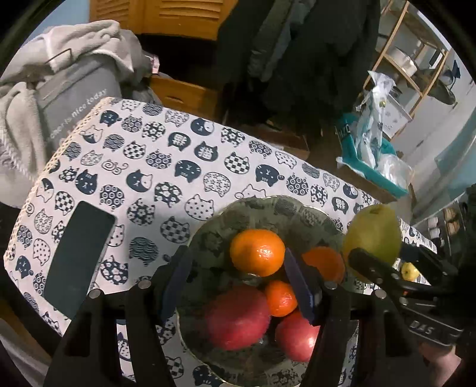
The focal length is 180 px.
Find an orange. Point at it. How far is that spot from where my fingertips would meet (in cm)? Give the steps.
Where the fingertips would meet: at (236, 248), depth: about 13.1 cm
Orange: at (256, 251), depth: about 18.6 cm
Forward = object depth - fingertip depth = 18.6 - 13.1 = 5.5 cm
Right of the fingertips: about 2.1 cm
Down from the fingertips: about 1.9 cm
Total distance = sqrt(forward^2 + right^2 + down^2) = sqrt(5.5^2 + 2.1^2 + 1.9^2) = 6.2 cm
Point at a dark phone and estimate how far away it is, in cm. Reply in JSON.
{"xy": [86, 234], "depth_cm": 17.8}
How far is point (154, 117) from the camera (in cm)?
27.3
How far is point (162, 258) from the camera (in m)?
0.211
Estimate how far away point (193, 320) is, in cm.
15.2
